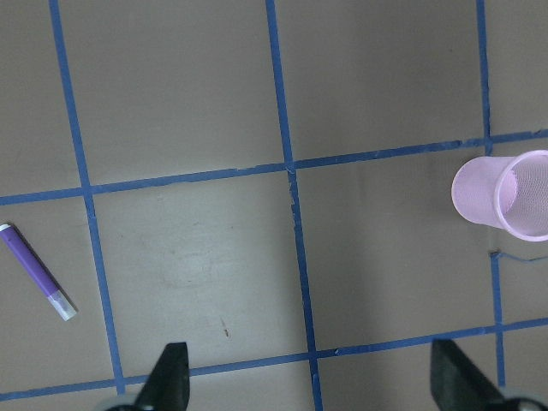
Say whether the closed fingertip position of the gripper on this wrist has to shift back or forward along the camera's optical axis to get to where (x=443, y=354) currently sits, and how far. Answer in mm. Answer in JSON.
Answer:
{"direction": "back", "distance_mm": 25}

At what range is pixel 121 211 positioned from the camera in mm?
470

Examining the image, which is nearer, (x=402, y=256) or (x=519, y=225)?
(x=519, y=225)

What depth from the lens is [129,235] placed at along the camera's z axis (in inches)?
18.64

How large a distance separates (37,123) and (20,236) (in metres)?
0.134

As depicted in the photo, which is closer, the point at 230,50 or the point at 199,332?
the point at 230,50

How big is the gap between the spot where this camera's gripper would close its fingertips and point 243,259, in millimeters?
327

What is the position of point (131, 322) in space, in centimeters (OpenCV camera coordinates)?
(-17.7, 14.1, 48.5)

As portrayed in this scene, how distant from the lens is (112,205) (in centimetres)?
46.9

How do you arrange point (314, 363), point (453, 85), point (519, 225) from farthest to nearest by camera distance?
point (314, 363) > point (453, 85) > point (519, 225)

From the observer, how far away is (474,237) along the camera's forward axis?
19.35 inches

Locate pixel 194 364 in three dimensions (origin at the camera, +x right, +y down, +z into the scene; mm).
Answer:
(-101, 196, 494)

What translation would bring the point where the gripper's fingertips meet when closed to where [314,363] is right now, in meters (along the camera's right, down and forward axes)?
(0.036, 0.140, 0.341)

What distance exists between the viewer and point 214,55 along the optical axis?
456 millimetres

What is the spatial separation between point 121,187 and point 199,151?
0.102 m

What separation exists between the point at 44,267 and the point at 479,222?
1.680 feet

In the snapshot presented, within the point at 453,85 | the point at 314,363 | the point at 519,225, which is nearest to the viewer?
the point at 519,225

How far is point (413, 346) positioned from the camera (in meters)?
0.504

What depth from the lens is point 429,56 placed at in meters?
0.466

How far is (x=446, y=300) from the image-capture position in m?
0.499

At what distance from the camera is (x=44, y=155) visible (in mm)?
460

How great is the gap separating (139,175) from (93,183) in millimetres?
54

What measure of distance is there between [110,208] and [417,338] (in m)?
0.410

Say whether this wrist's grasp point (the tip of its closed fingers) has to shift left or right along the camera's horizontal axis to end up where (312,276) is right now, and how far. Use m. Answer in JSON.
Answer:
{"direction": "right", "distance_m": 0.032}

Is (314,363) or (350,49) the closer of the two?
(350,49)

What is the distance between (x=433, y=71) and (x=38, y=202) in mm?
490

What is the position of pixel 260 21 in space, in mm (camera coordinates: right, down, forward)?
(-18, -212, 454)
